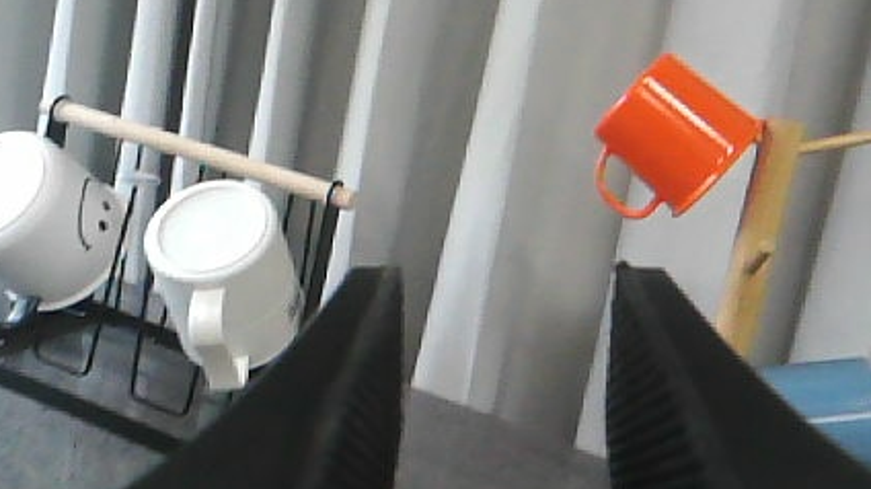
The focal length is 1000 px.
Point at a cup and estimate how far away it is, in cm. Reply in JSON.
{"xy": [216, 251], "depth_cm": 59.1}
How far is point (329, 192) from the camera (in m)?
0.644
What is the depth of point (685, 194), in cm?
54.2
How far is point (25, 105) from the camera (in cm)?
94.6
